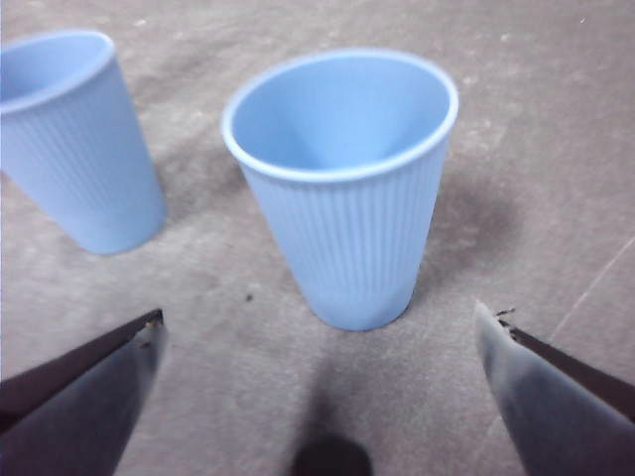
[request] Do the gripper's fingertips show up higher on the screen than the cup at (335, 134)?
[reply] No.
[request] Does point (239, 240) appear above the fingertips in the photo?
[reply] Yes.
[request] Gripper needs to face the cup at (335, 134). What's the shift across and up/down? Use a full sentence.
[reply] Lining up the fingers on the cup at (335, 134) means moving them 0.5 centimeters right and 4.2 centimeters up.
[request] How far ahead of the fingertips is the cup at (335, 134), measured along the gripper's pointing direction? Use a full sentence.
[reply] Depth-wise, along the approach, the cup at (335, 134) lies in front of the fingers by 9.4 centimeters.
